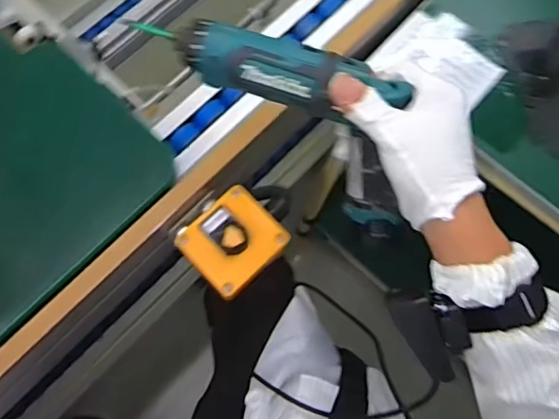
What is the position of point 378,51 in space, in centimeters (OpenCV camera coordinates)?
(10.8, -17.7, 58.8)

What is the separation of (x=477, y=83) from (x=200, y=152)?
1.017 feet

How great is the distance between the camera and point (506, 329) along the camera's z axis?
14.80 inches

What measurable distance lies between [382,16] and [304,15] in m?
0.085

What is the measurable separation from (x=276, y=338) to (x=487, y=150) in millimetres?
307

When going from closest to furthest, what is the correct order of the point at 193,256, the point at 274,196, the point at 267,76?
the point at 267,76 < the point at 193,256 < the point at 274,196

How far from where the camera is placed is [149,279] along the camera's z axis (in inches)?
32.36

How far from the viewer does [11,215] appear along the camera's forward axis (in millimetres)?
475

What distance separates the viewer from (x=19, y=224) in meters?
0.475

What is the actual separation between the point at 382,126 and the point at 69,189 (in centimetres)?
30.5

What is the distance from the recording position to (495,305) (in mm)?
362

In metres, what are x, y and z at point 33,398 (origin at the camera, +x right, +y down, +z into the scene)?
(-0.368, 0.280, 0.777)

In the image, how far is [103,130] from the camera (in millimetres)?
500

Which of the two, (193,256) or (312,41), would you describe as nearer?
(193,256)

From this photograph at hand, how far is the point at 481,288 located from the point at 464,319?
0.035m

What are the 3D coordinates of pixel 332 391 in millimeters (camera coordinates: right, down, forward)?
(49, 176, 537)

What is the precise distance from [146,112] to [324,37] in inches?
8.86

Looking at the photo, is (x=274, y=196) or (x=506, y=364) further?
(x=274, y=196)

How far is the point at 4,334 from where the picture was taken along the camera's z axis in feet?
1.441

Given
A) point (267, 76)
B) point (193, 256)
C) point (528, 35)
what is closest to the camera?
point (267, 76)

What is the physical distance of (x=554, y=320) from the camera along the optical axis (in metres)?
0.384

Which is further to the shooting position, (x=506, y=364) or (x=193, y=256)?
(x=193, y=256)

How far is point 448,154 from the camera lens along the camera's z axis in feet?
1.213
